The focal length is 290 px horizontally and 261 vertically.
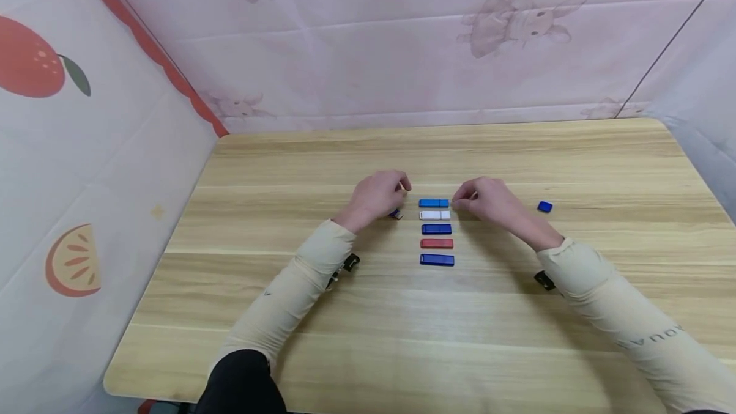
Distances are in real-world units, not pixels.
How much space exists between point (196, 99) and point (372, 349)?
66.5 cm

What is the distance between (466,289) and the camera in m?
0.471

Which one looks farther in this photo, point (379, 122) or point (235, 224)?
point (379, 122)

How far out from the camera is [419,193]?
57.4cm

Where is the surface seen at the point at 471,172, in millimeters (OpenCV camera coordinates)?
(207, -78, 588)

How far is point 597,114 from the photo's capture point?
0.622 m

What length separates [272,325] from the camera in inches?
14.64

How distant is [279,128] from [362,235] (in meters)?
0.380

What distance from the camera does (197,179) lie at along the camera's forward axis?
0.672 metres

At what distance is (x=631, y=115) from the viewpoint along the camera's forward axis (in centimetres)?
61.8

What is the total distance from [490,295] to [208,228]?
542mm

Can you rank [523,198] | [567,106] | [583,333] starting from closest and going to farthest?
[583,333] → [523,198] → [567,106]

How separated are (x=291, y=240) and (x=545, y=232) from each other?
1.403ft

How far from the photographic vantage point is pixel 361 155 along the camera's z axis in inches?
25.43

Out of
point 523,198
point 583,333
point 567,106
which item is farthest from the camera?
point 567,106

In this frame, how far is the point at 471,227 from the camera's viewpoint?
0.521 meters

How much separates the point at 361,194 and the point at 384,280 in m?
0.171

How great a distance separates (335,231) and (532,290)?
32.3 cm

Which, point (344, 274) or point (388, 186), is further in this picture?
point (344, 274)

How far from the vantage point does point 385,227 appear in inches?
21.73

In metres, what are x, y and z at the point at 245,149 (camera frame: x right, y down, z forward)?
(-0.288, -0.150, 0.691)

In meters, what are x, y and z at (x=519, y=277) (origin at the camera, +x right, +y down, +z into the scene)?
(0.242, 0.124, 0.468)

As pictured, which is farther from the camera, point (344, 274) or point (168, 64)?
point (168, 64)
